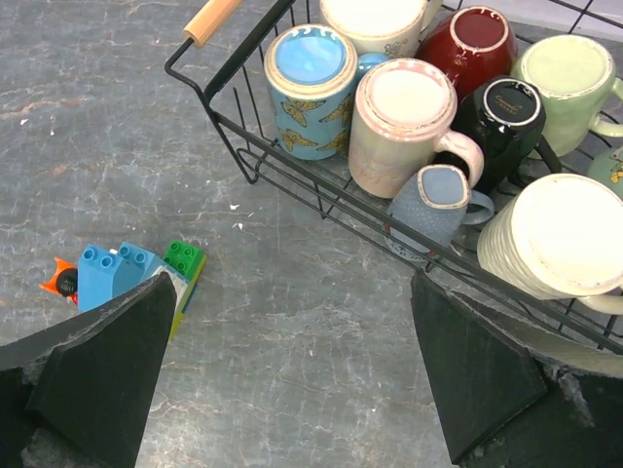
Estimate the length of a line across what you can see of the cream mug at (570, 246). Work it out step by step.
Physical size ≈ 10.2 cm
Opposite edges: (559, 298), (586, 177)
Size in pixels = sqrt((586 - 559)^2 + (298 - 177)^2) = 124 px
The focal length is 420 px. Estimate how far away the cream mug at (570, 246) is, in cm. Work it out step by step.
Depth = focal length * physical size / size in pixels = 420 * 10.2 / 124 = 34.5 cm
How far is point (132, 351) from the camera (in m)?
0.112
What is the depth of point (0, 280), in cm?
47.5
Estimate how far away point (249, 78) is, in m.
0.542
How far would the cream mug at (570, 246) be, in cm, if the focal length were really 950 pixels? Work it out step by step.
Depth = focal length * physical size / size in pixels = 950 * 10.2 / 124 = 78.1 cm
